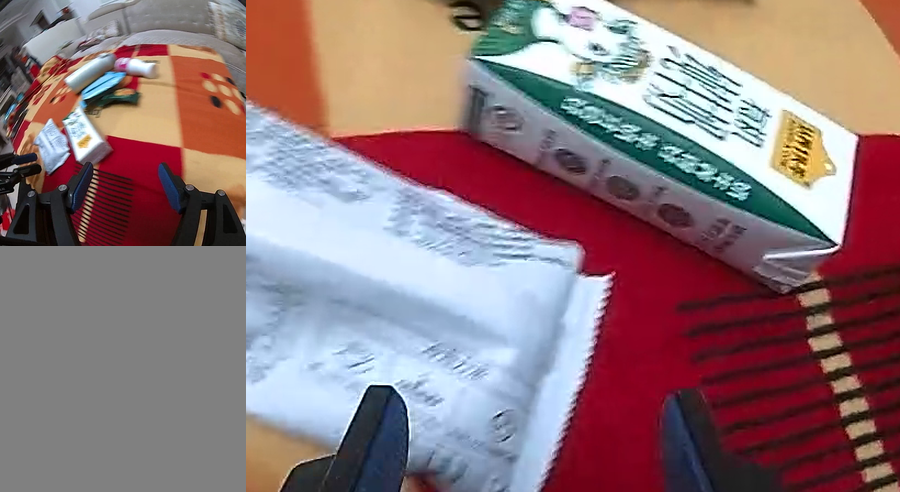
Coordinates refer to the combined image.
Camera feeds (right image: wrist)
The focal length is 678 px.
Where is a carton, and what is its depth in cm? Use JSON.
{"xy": [662, 131], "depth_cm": 17.9}
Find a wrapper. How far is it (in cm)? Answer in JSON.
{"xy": [344, 296], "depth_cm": 15.4}
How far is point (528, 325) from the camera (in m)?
0.167
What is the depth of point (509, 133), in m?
0.199
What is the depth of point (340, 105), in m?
0.206
